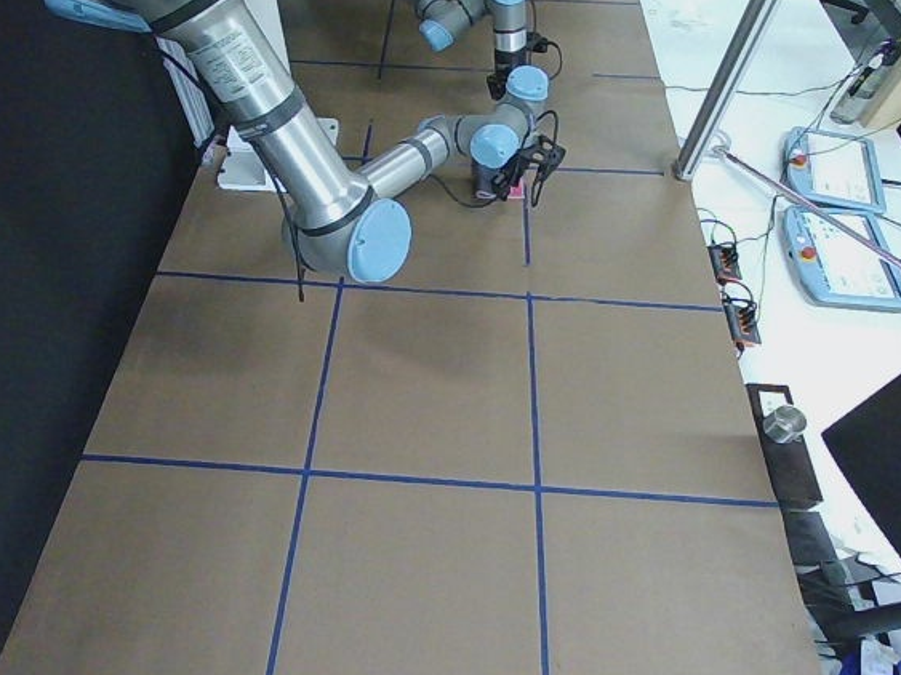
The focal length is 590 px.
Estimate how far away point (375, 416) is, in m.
1.078
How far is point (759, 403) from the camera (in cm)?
111.8
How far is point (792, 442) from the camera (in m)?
1.088
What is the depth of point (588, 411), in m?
1.085
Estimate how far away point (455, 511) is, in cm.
98.2
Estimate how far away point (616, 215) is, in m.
1.374
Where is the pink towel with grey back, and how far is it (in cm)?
(519, 191), 139.7 cm
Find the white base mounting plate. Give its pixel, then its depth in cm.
(237, 168), 142.4 cm
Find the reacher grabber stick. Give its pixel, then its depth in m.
(720, 143), 1.649 m
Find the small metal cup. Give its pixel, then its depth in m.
(786, 424), 1.079 m
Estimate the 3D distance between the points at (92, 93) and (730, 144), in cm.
157.6
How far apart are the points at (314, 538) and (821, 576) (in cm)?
86.2
